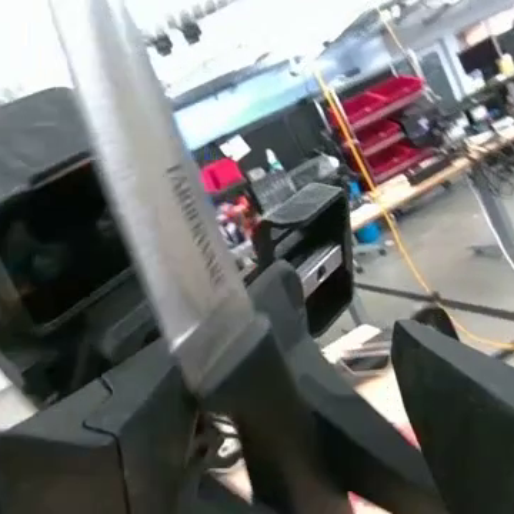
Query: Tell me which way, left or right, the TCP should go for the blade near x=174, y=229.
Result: left
